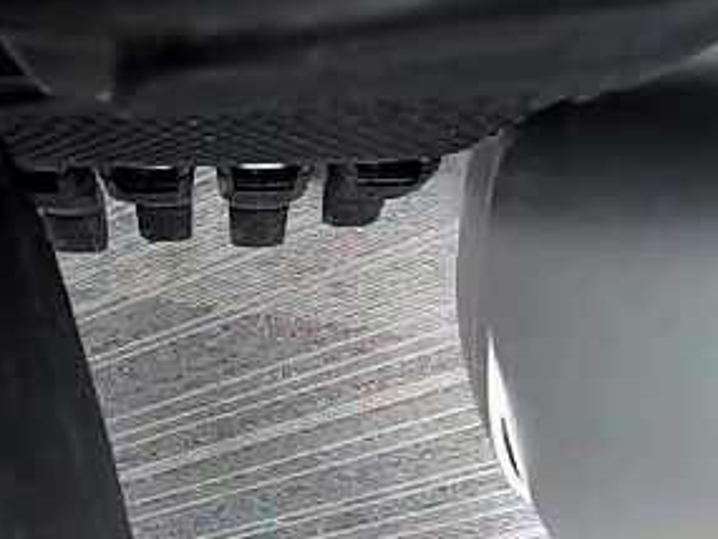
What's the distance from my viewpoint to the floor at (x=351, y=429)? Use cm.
67.1 centimetres

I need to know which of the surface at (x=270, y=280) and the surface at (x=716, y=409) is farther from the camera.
the surface at (x=270, y=280)

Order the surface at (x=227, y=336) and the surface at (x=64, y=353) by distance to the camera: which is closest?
the surface at (x=64, y=353)

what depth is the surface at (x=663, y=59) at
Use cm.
6.9 centimetres

